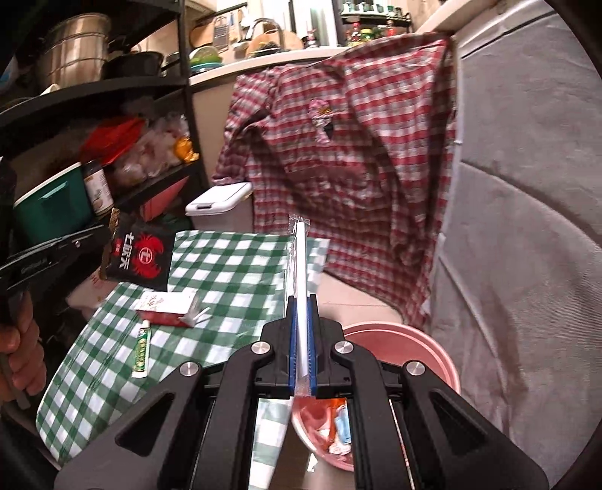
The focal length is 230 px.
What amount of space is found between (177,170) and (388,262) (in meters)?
0.793

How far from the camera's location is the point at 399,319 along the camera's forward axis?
0.680 metres

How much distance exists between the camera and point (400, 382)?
0.065 m

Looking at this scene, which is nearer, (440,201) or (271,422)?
(271,422)

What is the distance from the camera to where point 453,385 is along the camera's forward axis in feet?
0.784

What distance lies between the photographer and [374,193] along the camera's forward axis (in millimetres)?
585

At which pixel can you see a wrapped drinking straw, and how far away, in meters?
(300, 264), 0.129 meters

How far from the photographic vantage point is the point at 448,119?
1.115ft

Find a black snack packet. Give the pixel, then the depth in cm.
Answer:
[139, 258], 19.9 cm

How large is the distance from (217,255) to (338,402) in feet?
1.389

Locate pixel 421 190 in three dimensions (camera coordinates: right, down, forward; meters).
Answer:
(0.245, -0.115, 0.414)

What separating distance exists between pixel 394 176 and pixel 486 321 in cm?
35.9

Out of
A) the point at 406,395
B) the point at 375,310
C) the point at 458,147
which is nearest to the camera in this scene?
the point at 406,395

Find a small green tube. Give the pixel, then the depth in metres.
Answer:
(141, 349), 0.295 metres

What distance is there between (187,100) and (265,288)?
82.3cm

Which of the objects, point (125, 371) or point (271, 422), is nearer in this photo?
point (271, 422)

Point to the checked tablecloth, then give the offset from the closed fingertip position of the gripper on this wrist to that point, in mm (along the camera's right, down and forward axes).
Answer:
[226,271], offset (-156, 15, 334)

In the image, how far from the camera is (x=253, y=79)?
2.187 feet

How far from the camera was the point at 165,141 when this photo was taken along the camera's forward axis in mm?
755

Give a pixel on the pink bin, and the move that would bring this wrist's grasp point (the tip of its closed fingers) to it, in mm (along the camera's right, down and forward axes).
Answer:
(433,358), offset (214, 145, 170)

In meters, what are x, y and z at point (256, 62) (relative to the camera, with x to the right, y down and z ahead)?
(-0.158, -0.662, 0.623)

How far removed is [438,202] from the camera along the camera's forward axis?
42.4 cm

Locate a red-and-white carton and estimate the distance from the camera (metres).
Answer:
(166, 307), 0.332 metres
